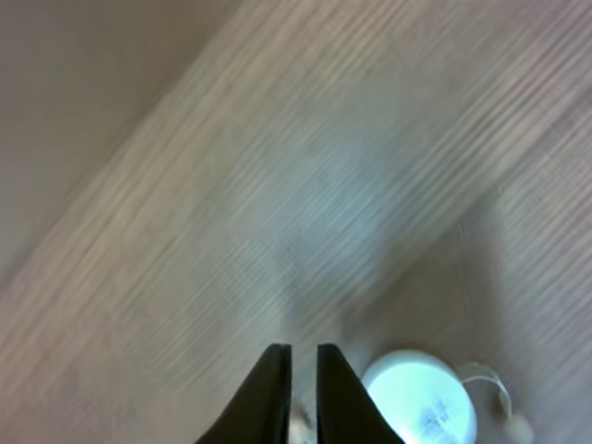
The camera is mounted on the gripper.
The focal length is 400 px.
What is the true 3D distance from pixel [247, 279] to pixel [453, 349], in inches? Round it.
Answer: 4 in
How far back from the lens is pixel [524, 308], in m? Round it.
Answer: 0.18 m
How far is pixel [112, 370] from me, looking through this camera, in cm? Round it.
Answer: 23 cm
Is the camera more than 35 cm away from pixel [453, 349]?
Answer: no
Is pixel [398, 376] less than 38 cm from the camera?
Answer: yes
